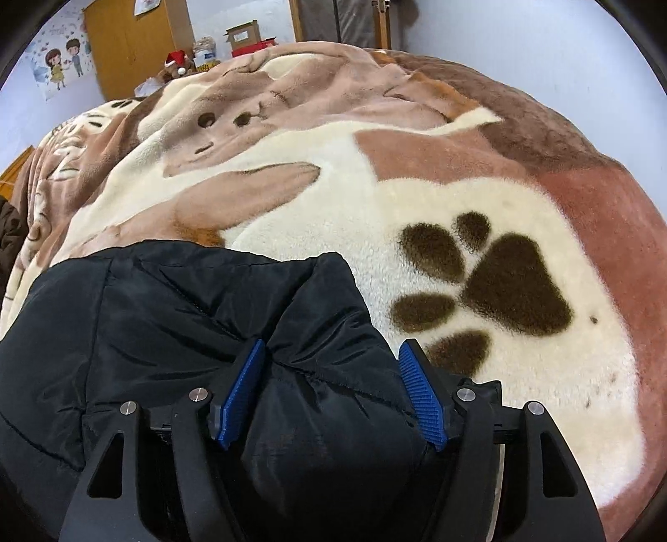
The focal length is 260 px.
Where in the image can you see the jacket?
[166,300]

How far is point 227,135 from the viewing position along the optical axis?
0.33 meters

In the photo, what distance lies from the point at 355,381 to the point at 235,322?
0.226 ft

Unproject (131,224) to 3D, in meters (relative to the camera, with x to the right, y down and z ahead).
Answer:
(-0.240, -0.065, 0.233)

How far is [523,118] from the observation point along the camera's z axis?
0.696 ft

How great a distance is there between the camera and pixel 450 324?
0.13 m

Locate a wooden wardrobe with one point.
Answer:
(129, 45)

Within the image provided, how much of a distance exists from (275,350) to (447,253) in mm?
115

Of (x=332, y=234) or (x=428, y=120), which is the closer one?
(x=332, y=234)

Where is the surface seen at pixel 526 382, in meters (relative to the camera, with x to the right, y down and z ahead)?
(0.099, 0.053, 0.095)

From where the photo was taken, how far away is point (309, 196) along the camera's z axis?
19.7 cm

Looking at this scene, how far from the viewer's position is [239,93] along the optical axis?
0.34 metres

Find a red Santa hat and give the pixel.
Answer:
(177, 58)

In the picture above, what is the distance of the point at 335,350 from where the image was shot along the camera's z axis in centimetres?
11.4

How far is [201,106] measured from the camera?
1.061 feet

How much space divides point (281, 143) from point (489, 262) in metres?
0.26

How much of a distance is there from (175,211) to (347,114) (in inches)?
10.18

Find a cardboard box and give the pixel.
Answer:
(244, 35)

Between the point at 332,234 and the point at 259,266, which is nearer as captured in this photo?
the point at 259,266

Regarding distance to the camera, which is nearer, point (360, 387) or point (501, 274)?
point (360, 387)

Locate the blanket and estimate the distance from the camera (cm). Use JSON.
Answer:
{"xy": [512, 284], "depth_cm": 12.5}

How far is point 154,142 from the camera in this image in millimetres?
314
